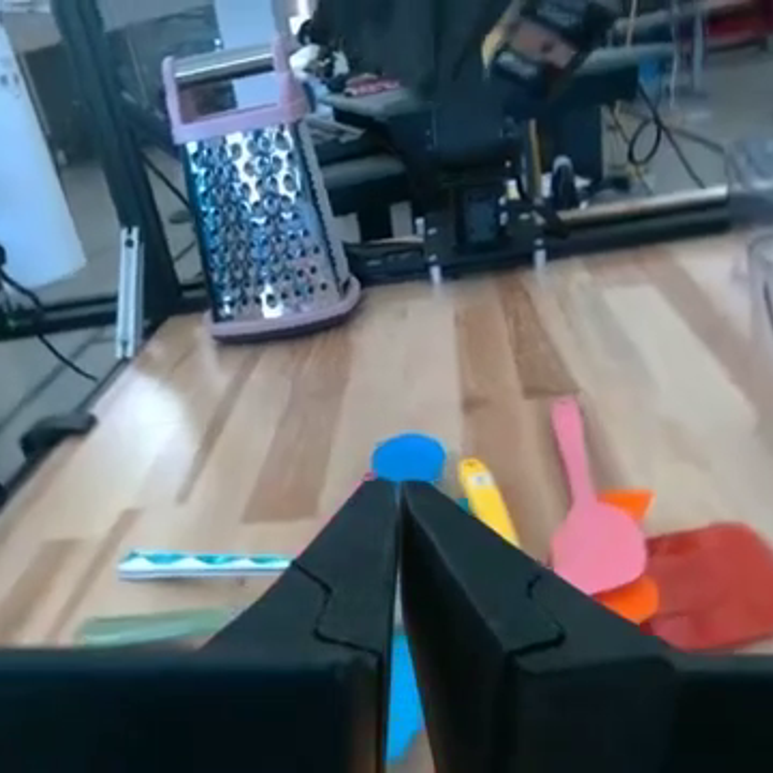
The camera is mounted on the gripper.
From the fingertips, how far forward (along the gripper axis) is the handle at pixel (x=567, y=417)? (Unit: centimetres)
31.1 cm
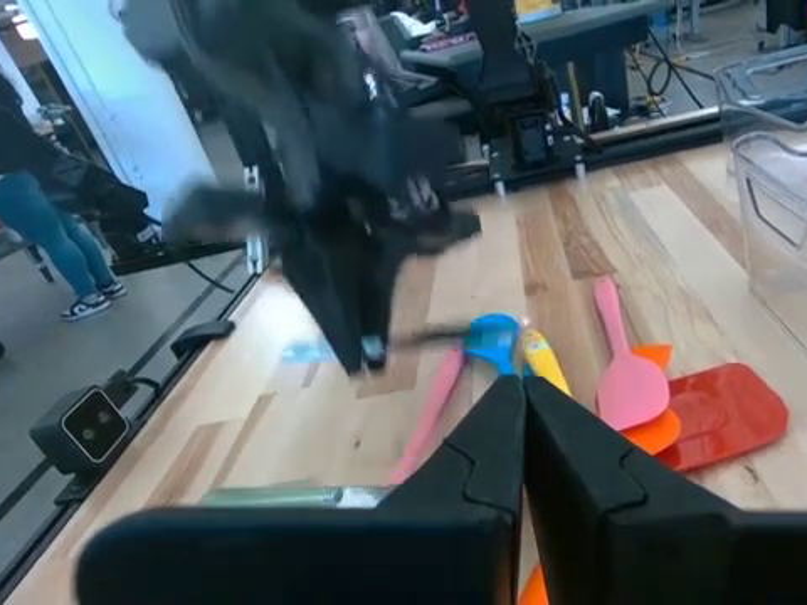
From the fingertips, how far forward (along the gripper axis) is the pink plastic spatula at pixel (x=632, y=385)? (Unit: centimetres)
17.5 cm
